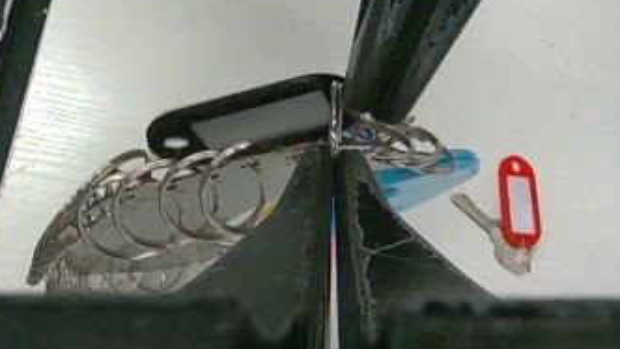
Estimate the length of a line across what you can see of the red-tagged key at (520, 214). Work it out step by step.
True size ≈ 4.7 cm
Endpoints: (517, 157), (523, 246)
Size in the image = √((523 − 517)² + (246 − 157)²) = 89 px
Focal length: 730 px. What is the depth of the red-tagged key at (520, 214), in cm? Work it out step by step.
Distance = focal length × true size / size in the image = 730 × 4.7 / 89 = 38.6 cm
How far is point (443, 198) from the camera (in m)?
0.359
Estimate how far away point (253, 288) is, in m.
0.080
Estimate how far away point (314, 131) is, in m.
0.161
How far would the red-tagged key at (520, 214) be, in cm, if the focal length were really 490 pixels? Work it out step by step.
Distance = focal length × true size / size in the image = 490 × 4.7 / 89 = 25.9 cm
